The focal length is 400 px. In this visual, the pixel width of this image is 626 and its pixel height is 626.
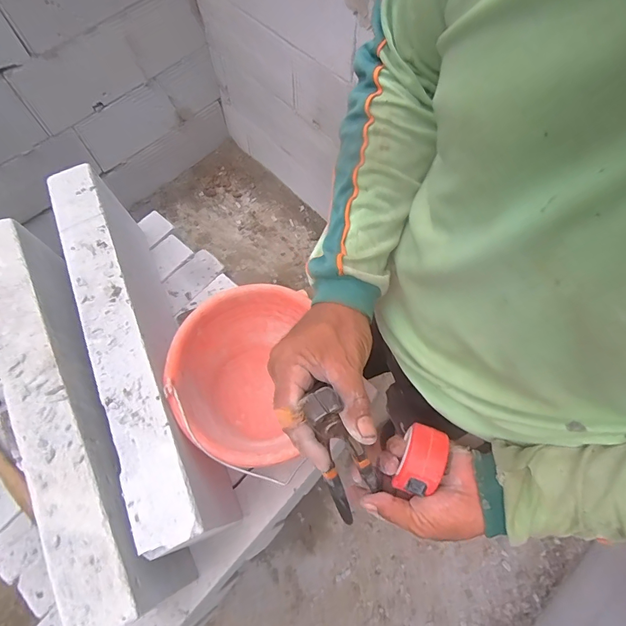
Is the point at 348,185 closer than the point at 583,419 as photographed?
No

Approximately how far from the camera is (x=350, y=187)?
0.366 metres

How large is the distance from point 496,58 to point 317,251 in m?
0.219

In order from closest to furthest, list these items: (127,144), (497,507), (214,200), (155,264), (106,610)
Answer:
(497,507) → (106,610) → (155,264) → (127,144) → (214,200)

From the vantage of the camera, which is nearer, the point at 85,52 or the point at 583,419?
the point at 583,419

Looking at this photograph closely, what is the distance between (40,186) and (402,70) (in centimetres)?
132.6

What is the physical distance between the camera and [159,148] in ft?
4.811

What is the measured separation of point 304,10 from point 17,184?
3.166 feet

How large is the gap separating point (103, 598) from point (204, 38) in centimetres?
155.9

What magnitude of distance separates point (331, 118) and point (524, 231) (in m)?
0.996

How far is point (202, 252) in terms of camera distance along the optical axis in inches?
32.09

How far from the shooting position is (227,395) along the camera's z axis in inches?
25.88

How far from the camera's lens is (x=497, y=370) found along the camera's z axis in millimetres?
321

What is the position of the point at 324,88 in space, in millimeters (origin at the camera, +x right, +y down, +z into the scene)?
(29, -568, 1024)

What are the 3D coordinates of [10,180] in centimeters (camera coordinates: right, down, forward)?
(-89.3, -39.2, 119.5)

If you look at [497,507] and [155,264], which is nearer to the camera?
[497,507]

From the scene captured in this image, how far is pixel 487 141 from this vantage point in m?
0.225

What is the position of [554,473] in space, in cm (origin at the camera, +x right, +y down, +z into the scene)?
(20.6, 13.7, 34.5)

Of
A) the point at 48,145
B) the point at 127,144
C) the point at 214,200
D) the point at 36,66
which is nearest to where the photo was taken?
the point at 36,66

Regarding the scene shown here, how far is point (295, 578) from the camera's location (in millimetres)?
1077

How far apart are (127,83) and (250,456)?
126.3 centimetres

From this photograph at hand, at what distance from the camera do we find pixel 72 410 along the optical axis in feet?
1.681

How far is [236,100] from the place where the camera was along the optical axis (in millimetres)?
1453
